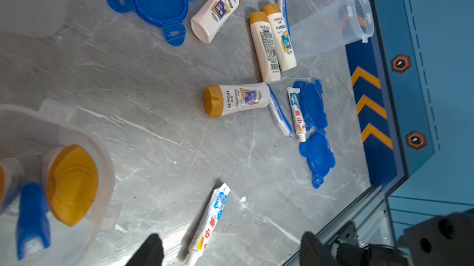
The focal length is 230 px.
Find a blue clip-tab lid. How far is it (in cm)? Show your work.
Position in the image: (311, 102)
Endpoints: (307, 82), (313, 125)
Span in pixels = √((313 - 307)² + (125 - 82)²) = 43 px
True span ≈ 8.7 cm
Depth = focal length × true span / span in pixels = 230 × 8.7 / 43 = 46.5 cm
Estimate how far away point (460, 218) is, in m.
0.100
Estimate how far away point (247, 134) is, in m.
0.380
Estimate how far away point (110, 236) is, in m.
0.240
